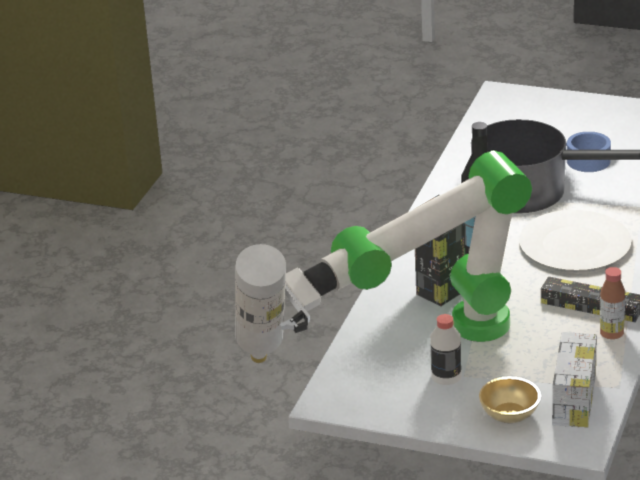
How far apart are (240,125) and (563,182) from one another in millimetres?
1957

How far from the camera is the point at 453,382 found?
3.721 m

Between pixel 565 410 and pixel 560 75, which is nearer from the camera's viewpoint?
pixel 565 410

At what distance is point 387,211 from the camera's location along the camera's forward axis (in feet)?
18.308

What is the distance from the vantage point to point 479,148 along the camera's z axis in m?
3.933

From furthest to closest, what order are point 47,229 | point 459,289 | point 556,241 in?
point 47,229 > point 556,241 > point 459,289

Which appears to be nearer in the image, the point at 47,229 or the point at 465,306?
the point at 465,306

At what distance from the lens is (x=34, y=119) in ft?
18.375

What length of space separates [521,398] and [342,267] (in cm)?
40.2

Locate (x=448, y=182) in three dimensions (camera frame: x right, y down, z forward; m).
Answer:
(0.276, -0.123, 4.332)

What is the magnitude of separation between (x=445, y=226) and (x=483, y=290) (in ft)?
0.518

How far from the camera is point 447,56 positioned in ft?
20.807

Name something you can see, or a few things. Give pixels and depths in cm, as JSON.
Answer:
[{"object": "box", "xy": [574, 380], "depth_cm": 355.9}, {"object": "bowl", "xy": [509, 399], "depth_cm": 366.0}]

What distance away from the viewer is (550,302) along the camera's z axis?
3916 millimetres

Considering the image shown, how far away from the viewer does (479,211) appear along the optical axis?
3.704 metres

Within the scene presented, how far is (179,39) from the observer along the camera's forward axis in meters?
6.544

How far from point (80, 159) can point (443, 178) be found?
1.582 m

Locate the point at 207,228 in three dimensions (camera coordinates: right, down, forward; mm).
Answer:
(-310, -32, 5557)
